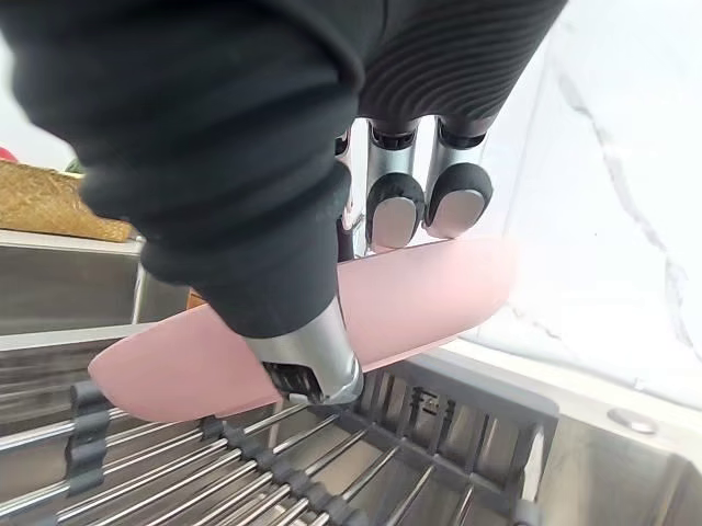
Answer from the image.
Operator: What depth would a depth sensor at the camera report for the plate near 439,297? Use centimeters. Leave out the unit.
Robot: 12.4
Operator: Need the farther of point 471,141 and point 421,77 from the camera.
Robot: point 471,141
Operator: Which of these is closer to the viewer: point 603,63 or point 477,38?
Robot: point 477,38
